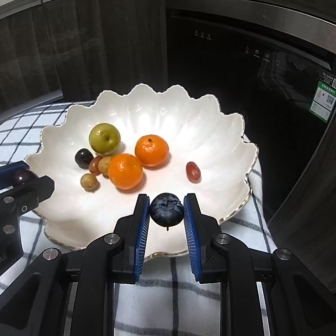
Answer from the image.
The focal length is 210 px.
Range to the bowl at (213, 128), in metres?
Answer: 0.290m
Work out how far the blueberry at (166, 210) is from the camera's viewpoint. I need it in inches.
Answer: 4.5in
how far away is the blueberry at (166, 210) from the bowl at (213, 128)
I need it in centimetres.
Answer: 19.8cm
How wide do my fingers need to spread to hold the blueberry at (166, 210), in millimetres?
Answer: 20mm
